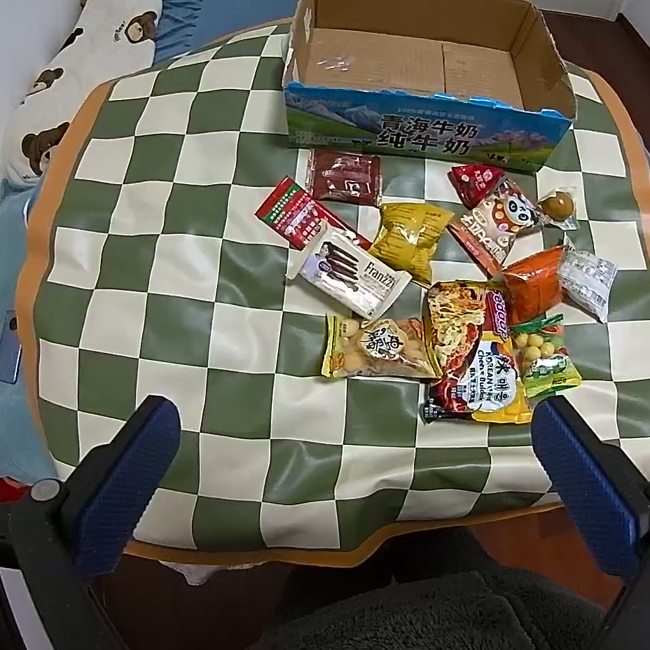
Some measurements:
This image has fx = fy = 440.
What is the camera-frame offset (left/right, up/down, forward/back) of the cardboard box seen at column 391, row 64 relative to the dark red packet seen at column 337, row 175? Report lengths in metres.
Right 0.079 m, up 0.189 m, forward 0.058 m.
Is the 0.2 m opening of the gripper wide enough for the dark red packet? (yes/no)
Yes.
